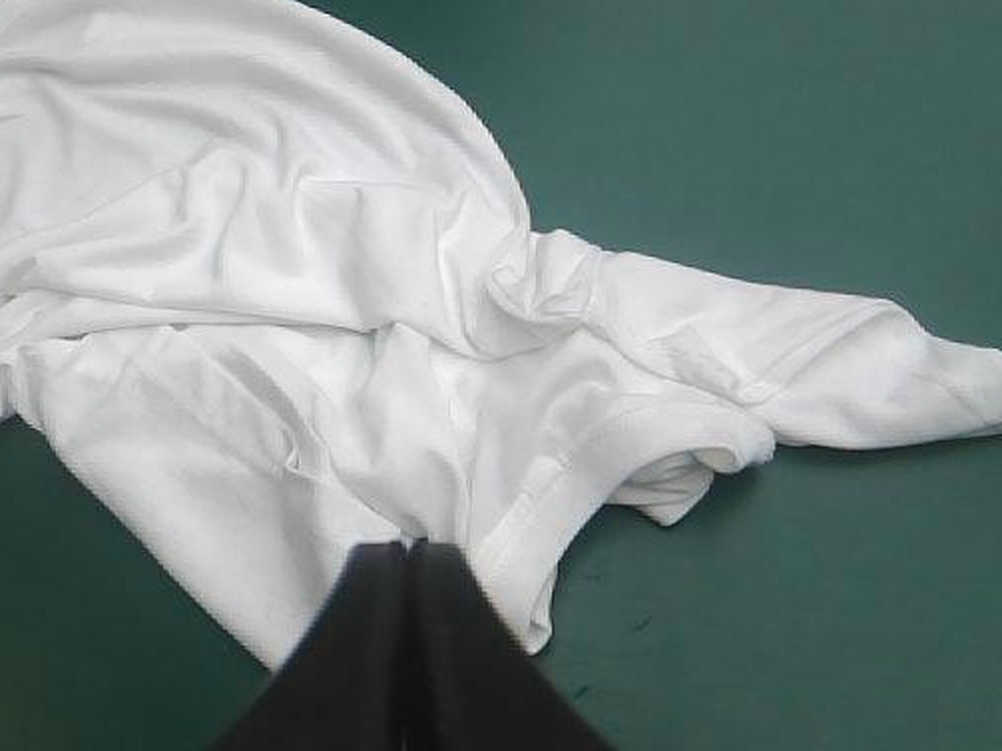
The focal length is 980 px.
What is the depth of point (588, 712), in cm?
35.9
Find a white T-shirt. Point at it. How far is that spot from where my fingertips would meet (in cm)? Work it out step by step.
Where the fingertips would meet: pixel (405, 613), depth ≈ 12.2 cm
White T-shirt: pixel (160, 216), depth ≈ 46.7 cm
Forward = object depth - fingertip depth = 46.7 - 12.2 = 34.5 cm
Right of the fingertips ≈ -11.2 cm
Down from the fingertips ≈ -9.8 cm
Distance = √(forward² + right² + down²) = √(34.5² + (-11.2)² + (-9.8)²) = 37.6 cm
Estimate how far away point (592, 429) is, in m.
0.36
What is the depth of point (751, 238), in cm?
42.4
